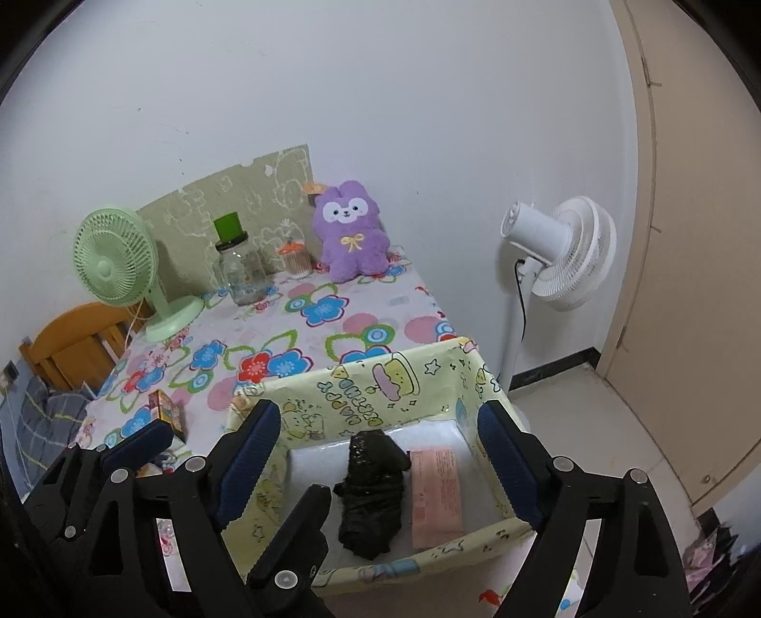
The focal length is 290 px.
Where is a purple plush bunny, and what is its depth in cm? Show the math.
Position in the image: (347, 224)
Endpoints: (319, 237), (379, 224)
Size in pixels = √((379 − 319)² + (237 − 224)²) = 61 px
Real size ≈ 12.1 cm
Distance = focal length × real size ÷ size in pixels = 290 × 12.1 ÷ 61 = 57.5 cm
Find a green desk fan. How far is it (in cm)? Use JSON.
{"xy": [131, 273], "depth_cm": 39.4}
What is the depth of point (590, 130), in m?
0.542
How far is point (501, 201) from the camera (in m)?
0.661
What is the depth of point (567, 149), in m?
0.581
